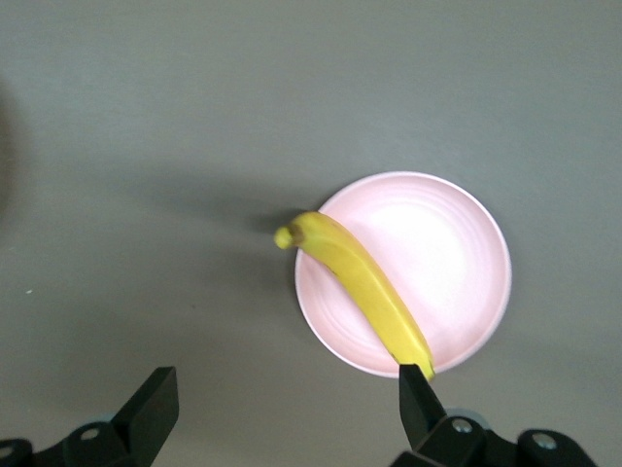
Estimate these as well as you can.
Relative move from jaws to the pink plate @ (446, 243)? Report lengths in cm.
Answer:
13.8 cm right, 2.9 cm up and 19.3 cm forward
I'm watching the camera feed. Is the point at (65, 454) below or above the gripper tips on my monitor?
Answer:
below
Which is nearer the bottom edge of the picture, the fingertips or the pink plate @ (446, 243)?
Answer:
the fingertips
